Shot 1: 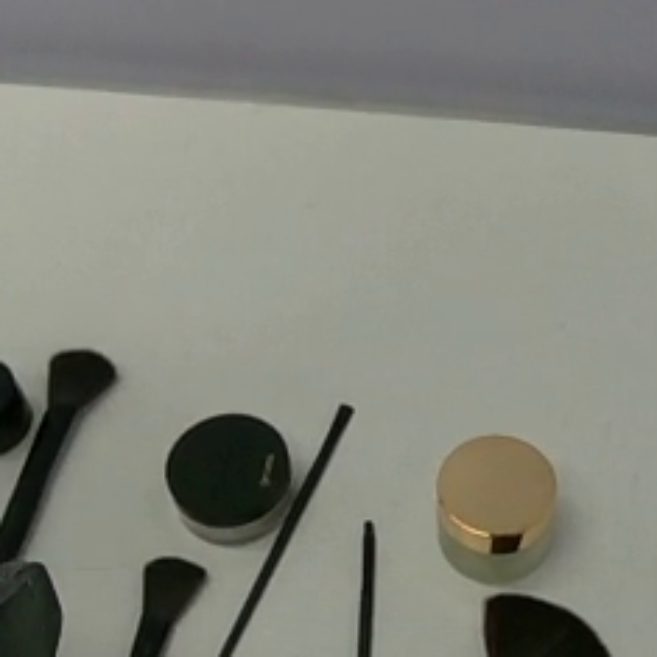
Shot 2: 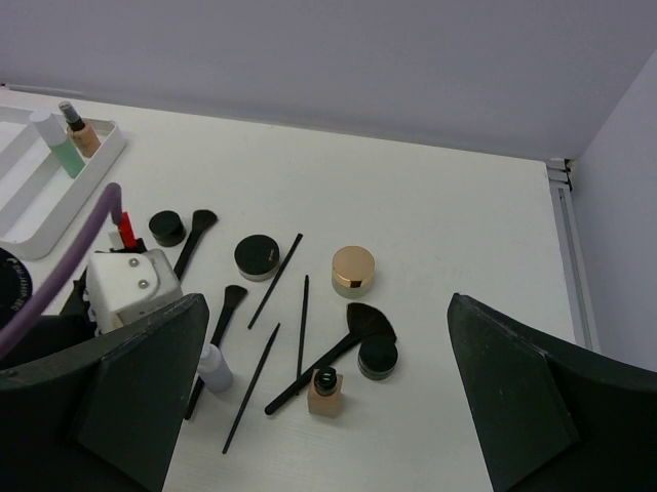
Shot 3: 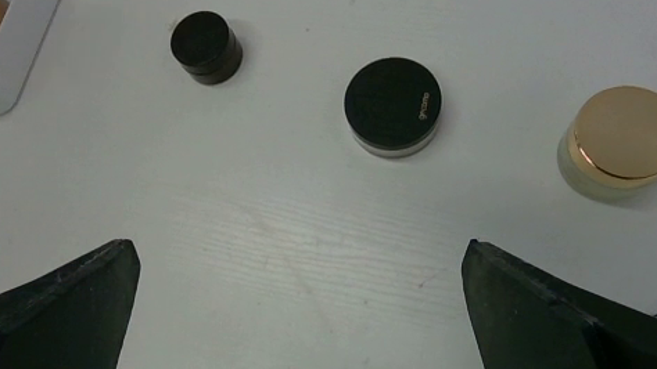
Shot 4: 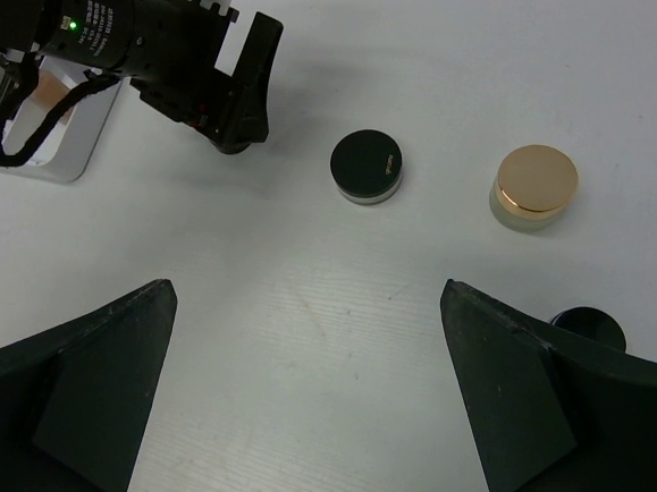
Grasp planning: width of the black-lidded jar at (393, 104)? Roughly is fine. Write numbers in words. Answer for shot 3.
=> Six centimetres
